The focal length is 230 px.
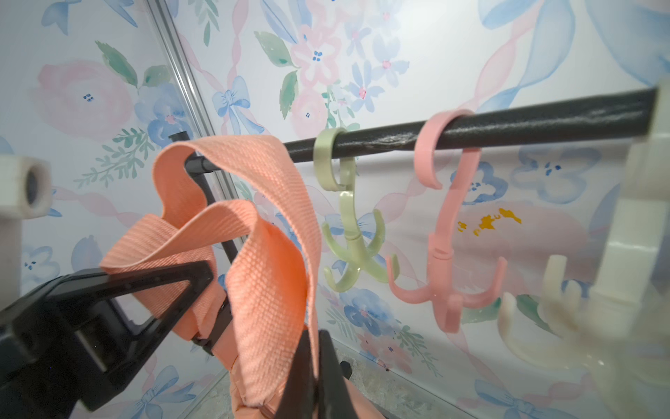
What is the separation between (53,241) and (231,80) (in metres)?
0.45

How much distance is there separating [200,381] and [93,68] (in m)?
0.78

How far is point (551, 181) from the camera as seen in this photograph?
27.1 cm

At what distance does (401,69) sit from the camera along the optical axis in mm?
320

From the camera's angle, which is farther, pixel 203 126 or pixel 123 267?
pixel 203 126

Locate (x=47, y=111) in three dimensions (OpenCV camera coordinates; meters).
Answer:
(-0.498, -0.169, 0.427)

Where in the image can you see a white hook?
(566, 308)

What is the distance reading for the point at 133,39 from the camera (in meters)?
0.52

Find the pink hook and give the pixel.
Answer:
(445,253)

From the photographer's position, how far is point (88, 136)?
1.551 feet

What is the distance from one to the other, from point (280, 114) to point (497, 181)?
1.268 feet

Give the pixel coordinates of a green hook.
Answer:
[348, 226]

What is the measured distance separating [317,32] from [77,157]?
512 mm

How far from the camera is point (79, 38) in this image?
453mm

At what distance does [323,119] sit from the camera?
0.42 m

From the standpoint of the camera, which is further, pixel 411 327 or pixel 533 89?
pixel 411 327

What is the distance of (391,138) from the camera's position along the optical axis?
141 mm

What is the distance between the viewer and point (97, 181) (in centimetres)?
48.8

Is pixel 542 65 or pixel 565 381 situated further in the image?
pixel 565 381

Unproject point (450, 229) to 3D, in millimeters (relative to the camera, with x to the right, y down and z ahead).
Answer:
(76, 11, 136)
